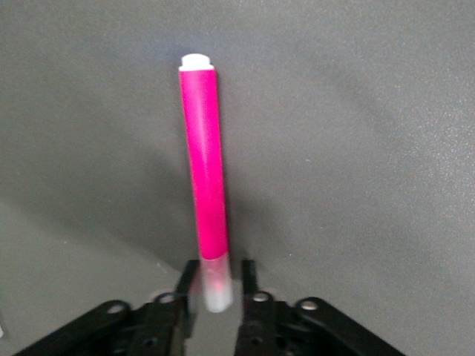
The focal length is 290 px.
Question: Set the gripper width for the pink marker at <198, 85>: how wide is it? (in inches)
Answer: 0.6

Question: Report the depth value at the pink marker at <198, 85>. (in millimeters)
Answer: 118

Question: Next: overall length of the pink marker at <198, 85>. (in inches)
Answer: 5.2

